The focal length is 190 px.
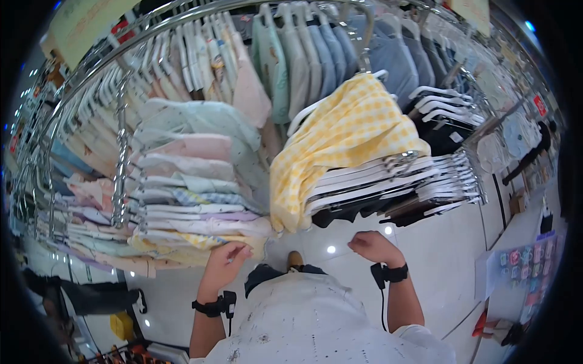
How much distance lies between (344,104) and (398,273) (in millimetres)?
375

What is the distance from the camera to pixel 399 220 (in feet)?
2.443

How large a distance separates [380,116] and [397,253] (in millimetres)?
303

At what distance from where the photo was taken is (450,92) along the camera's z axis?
0.397 m

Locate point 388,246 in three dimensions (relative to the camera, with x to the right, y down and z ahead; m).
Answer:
(0.233, 0.167, 0.368)

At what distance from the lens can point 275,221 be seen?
0.499m

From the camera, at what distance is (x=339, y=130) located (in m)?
0.285

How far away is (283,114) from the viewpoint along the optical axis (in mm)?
614

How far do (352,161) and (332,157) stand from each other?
41 millimetres

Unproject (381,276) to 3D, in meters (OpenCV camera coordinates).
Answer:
(0.221, 0.243, 0.357)

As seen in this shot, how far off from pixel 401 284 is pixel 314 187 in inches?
12.22

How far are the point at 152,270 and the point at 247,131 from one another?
0.630 meters

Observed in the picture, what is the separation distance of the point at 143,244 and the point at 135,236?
0.042 metres

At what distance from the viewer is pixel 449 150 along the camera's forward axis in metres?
0.459

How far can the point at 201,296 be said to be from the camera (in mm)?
302

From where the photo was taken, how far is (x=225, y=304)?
12.99 inches

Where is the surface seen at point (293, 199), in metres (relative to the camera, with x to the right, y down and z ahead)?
(0.009, 0.043, 0.322)

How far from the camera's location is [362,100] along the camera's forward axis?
27.3 centimetres
